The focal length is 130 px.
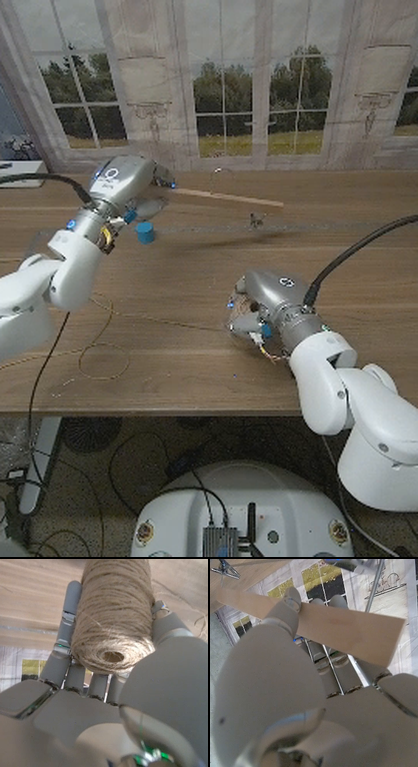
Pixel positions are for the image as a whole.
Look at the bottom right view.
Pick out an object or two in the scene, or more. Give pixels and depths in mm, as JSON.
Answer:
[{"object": "slat", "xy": [324, 624], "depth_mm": 111}]

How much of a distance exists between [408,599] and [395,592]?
0.040 metres

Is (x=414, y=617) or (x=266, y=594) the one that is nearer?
(x=414, y=617)

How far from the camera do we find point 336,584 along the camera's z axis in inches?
18.13

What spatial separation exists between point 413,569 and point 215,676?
1.085 m

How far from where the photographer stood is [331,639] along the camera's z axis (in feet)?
0.354

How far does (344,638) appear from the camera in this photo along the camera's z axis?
0.333 feet

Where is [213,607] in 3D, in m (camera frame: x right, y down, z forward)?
(-0.571, -0.289, 0.714)

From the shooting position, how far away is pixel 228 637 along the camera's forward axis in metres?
0.866

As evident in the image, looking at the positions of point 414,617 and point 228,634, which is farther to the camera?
point 228,634

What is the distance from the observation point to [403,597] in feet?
1.290

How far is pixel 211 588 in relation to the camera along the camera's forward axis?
0.489 metres

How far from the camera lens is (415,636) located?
1.348ft

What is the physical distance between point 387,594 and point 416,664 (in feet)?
0.757

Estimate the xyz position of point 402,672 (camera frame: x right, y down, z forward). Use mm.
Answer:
(309, 29, 462)

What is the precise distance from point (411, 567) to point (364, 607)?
0.142m

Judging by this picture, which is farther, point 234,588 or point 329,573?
point 234,588

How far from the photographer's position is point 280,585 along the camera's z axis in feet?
1.823
